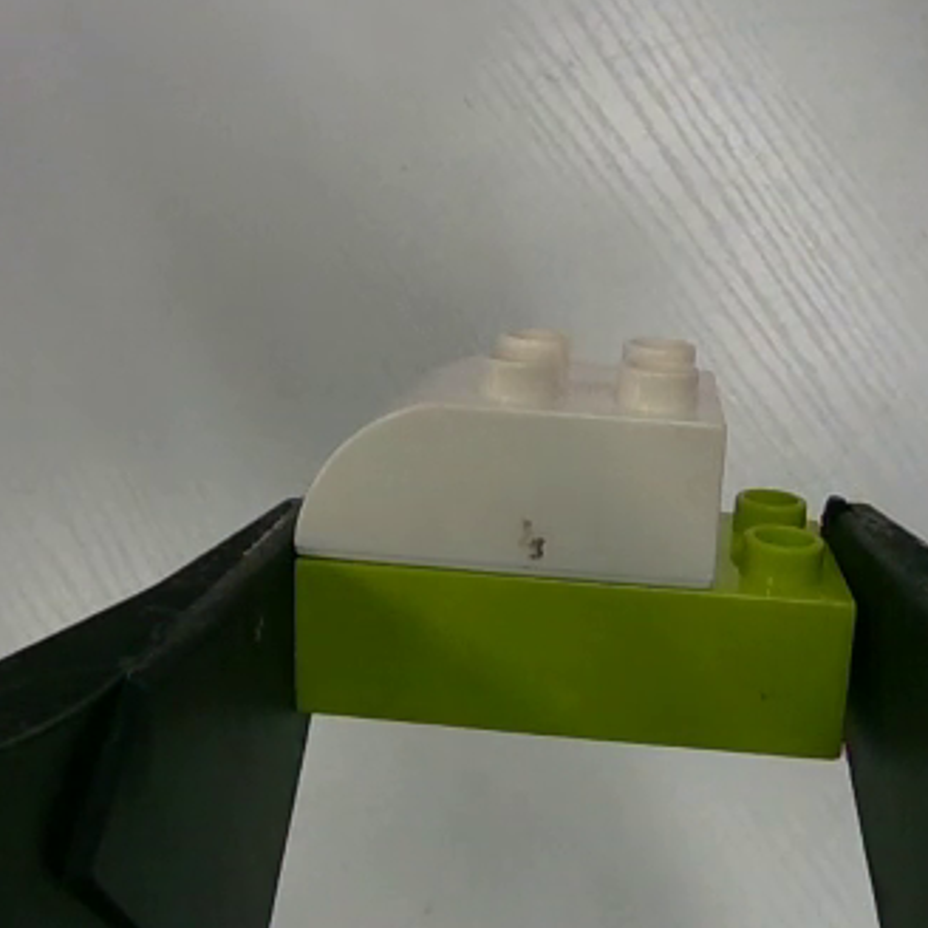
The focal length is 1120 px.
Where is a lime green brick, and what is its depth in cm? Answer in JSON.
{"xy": [739, 663], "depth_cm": 12.3}
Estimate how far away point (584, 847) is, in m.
0.273
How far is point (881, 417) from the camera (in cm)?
29.4
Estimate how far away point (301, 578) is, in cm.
12.7
